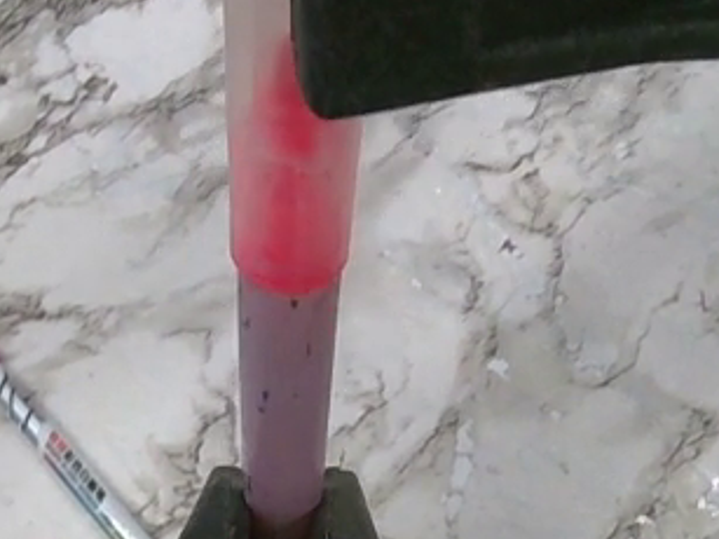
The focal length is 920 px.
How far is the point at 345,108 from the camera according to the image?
0.232 feet

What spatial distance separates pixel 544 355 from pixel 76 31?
0.220 m

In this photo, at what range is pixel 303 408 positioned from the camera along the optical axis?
0.372 ft

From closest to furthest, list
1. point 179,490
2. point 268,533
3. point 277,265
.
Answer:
1. point 277,265
2. point 268,533
3. point 179,490

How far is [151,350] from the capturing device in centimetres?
33.4

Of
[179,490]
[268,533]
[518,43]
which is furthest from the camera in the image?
[179,490]

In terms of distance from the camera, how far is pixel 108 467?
0.321 meters

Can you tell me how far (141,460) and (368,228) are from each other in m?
0.121

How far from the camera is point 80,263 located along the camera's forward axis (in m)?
0.342

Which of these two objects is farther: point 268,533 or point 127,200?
point 127,200

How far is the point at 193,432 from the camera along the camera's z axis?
327mm

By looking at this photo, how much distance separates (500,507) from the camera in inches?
12.93

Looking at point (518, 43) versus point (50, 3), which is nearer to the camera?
point (518, 43)

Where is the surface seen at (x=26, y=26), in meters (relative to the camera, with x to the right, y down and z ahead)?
(-0.130, -0.094, 0.366)

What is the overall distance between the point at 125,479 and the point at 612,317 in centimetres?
19.1

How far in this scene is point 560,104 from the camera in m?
0.376

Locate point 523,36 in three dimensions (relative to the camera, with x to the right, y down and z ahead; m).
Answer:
(0.012, -0.017, 0.070)

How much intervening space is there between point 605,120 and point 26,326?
0.237 m

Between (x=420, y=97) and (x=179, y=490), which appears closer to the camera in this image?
(x=420, y=97)

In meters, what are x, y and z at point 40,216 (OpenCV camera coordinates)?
(-0.120, -0.019, 0.345)

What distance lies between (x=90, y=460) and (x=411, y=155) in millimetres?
167

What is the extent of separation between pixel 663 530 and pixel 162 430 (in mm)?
187

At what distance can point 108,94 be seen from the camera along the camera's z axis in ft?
1.185
